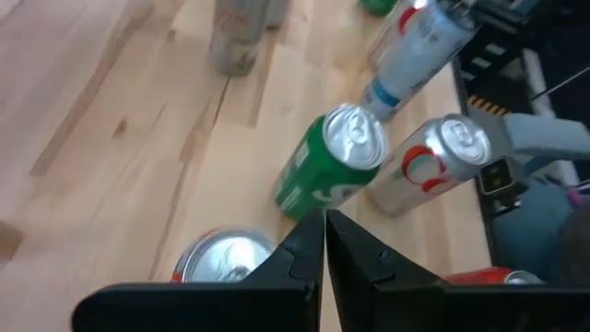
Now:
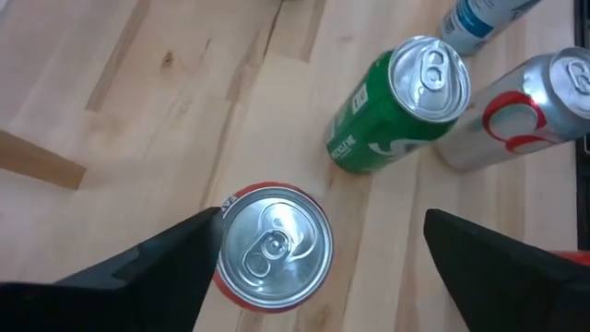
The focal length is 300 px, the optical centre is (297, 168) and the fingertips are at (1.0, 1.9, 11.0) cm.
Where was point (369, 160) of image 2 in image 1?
[313, 207]
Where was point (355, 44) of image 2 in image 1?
[294, 113]
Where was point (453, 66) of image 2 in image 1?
[371, 126]
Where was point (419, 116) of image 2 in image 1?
[351, 165]
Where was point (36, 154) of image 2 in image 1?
out of view
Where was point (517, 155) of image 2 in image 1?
[432, 196]
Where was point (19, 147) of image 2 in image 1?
out of view
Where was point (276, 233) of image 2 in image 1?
[239, 268]
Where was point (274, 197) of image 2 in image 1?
[234, 236]
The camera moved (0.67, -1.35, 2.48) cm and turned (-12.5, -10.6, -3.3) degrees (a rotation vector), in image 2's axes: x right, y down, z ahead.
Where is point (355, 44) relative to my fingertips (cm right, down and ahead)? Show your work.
In image 1: (294, 113)
Lens distortion: small
Without the rotation = (294, 113) rotated by (12.5, 10.6, 3.3) degrees = (357, 41)
Parallax in y = 41 − 44 = -3 px, too small to triangulate
Depth ≈ 31.8 cm
Right of the camera ≈ 6.2 cm
Down from the camera ≈ -13.3 cm
From the fingertips = (right, down, depth) − fingertips = (6.2, -13.3, 31.8) − (1.0, 1.9, 11.0) = (5.2, -15.2, 20.8) cm
Would closing now pinch that exact spot? no
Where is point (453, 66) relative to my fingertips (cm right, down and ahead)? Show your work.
In image 1: (371, 126)
Lens distortion: small
Without the rotation = (371, 126) rotated by (12.5, 10.6, 3.3) degrees = (445, 57)
Parallax in y = 57 − 66 = -9 px, too small to triangulate
Depth ≈ 17.5 cm
Right of the camera = (x − centre x) × depth / focal length = (453 − 297) × 17.5 / 300 = 9.1 cm
Down from the camera = (y − centre y) × depth / focal length = (66 − 168) × 17.5 / 300 = -6.0 cm
From the fingertips = (right, down, depth) − fingertips = (9.1, -6.0, 17.5) − (1.0, 1.9, 11.0) = (8.1, -7.9, 6.5) cm
Would closing now pinch that exact spot? no
